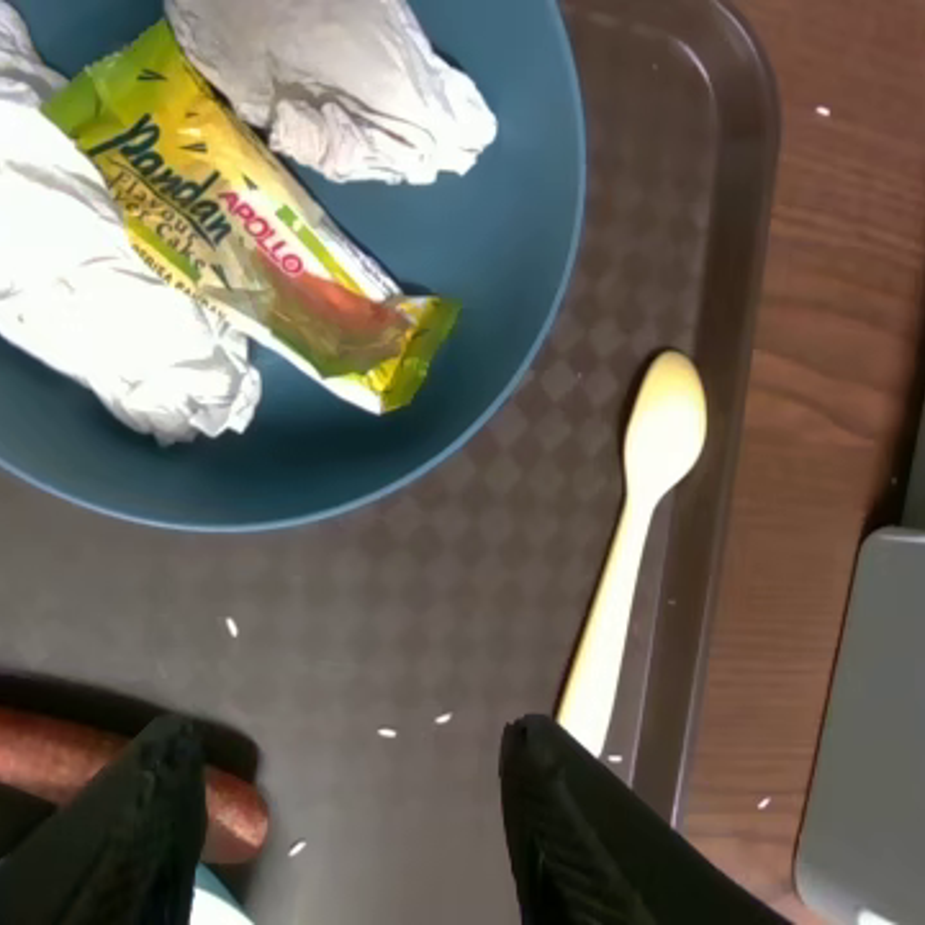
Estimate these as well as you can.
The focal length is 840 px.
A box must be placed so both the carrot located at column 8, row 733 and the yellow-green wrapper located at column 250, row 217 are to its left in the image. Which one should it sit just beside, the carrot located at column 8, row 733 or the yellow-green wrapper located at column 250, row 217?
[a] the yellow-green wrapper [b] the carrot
a
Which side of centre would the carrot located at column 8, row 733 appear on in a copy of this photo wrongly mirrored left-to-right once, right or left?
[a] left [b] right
b
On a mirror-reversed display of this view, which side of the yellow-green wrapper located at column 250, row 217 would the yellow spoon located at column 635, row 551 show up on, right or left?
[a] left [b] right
a
